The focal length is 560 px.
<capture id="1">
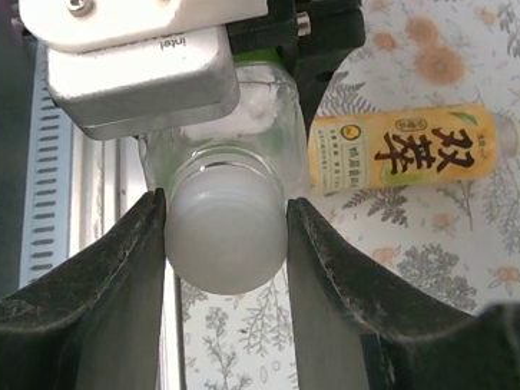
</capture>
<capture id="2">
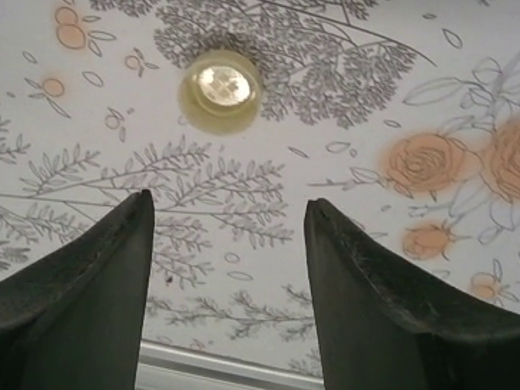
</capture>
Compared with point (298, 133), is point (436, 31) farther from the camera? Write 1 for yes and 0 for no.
0
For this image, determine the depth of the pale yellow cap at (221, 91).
approximately 19.9 cm
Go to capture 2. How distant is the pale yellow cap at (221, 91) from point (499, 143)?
approximately 10.4 cm
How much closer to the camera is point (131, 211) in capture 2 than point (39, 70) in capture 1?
41.2 cm
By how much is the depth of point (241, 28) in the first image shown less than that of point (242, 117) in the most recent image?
8.0 cm
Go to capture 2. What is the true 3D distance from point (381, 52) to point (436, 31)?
approximately 1.9 cm
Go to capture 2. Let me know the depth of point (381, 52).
approximately 19.3 cm
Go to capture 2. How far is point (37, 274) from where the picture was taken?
approximately 9.2 cm
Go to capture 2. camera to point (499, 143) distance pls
approximately 21.0 cm
